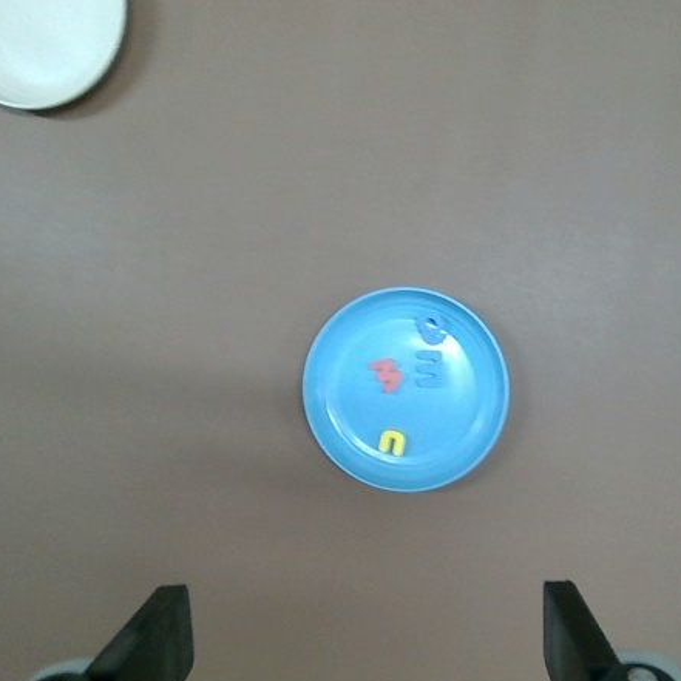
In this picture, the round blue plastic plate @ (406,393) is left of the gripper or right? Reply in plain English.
From what I can see, right.
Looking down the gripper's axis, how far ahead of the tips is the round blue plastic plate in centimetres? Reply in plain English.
The round blue plastic plate: 43.0cm.
